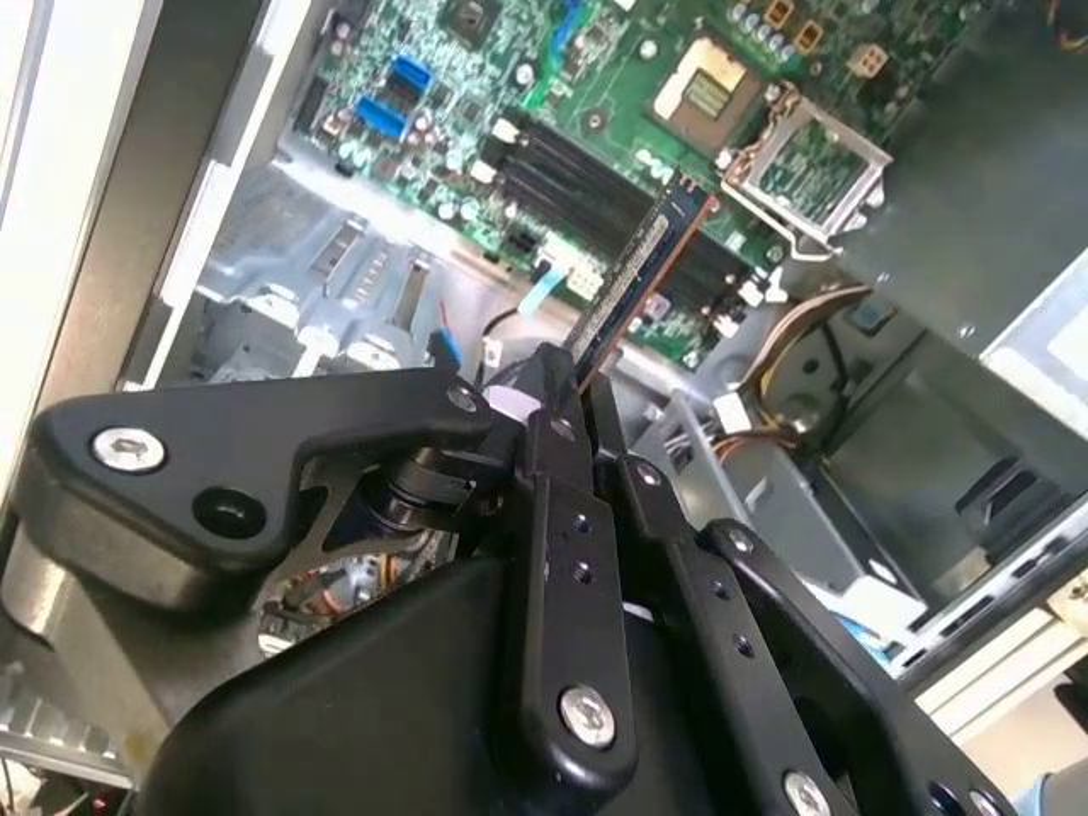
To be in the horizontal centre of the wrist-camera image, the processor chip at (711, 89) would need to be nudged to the left.
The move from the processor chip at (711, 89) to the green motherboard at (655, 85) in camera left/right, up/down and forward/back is 3 cm left, 0 cm up and 0 cm back.
